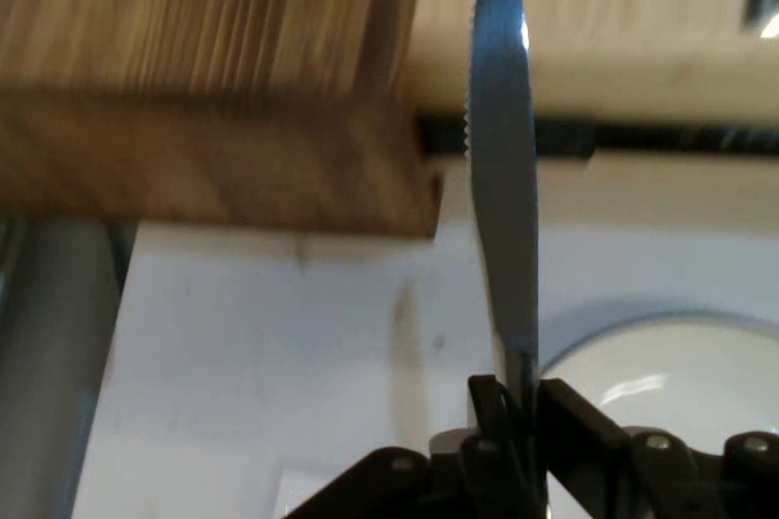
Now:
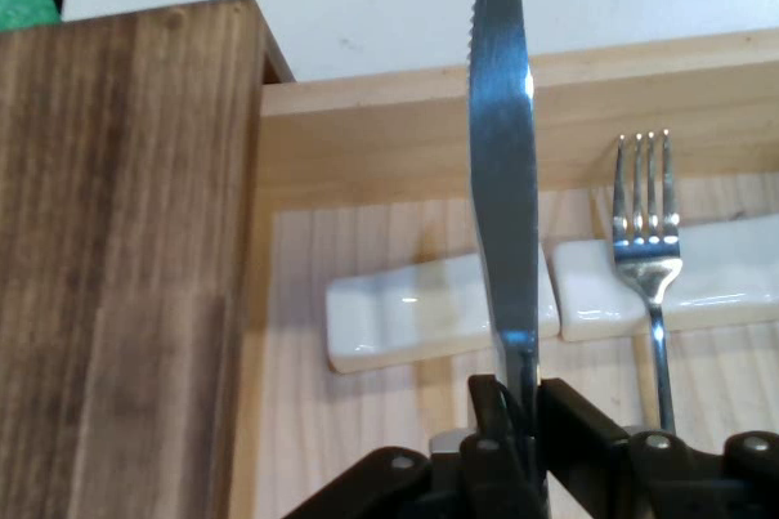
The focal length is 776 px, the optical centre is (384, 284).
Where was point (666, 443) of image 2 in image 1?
on the gripper
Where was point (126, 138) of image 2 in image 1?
out of view
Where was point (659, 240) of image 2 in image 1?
out of view
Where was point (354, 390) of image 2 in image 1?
out of view
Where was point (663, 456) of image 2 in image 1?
on the gripper
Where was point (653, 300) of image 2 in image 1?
out of view
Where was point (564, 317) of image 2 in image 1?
out of view
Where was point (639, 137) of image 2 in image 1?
out of view
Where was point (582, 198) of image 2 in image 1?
out of view
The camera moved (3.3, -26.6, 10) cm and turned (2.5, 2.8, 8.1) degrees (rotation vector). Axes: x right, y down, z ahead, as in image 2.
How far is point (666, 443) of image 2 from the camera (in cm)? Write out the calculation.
In image 1: it moves with the camera, so can't triangulate
Estimated depth: about 13.4 cm
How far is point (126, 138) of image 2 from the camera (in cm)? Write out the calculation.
In image 1: out of view, so can't triangulate
Estimated depth: about 30.3 cm
